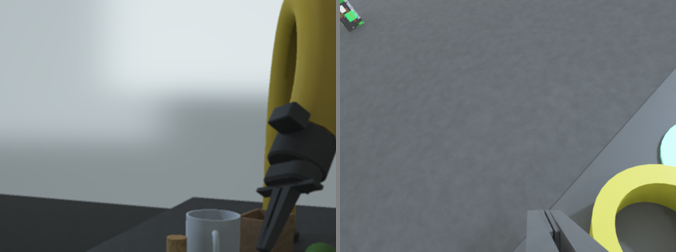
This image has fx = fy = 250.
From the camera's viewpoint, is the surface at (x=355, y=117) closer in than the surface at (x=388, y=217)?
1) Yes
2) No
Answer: 2)
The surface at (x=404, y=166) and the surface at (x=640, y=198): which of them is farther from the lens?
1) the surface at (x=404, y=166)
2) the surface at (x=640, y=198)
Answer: 1)
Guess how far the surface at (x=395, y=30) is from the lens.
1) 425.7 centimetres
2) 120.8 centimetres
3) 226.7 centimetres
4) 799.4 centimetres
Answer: 3)
